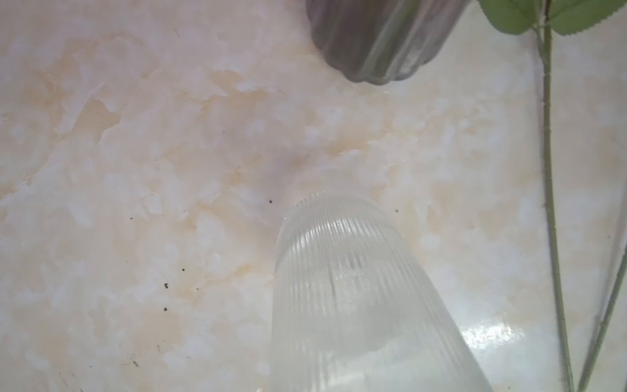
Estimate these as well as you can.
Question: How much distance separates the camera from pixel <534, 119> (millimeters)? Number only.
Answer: 285

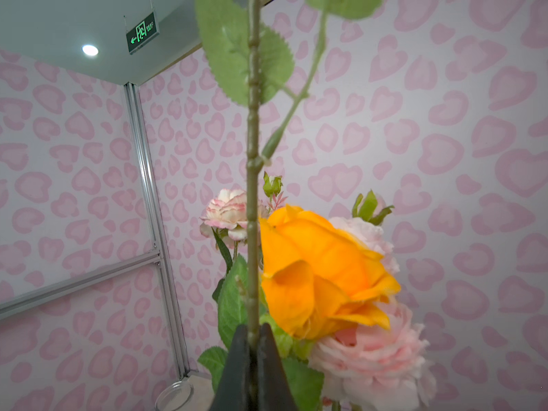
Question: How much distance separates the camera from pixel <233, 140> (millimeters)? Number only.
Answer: 648

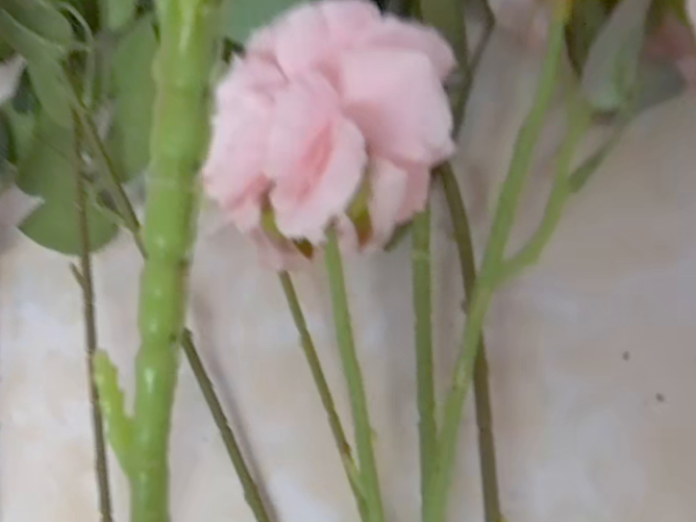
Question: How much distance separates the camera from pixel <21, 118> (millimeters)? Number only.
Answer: 297

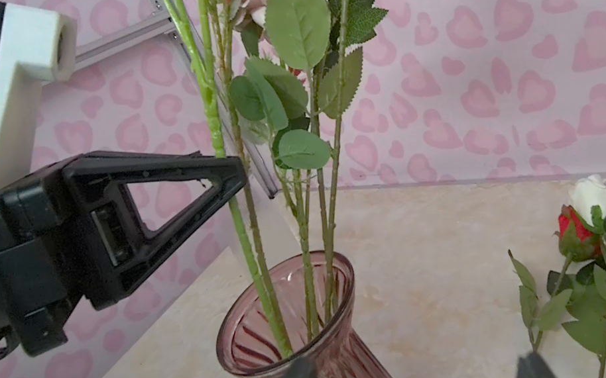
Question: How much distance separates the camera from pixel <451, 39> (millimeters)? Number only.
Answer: 620

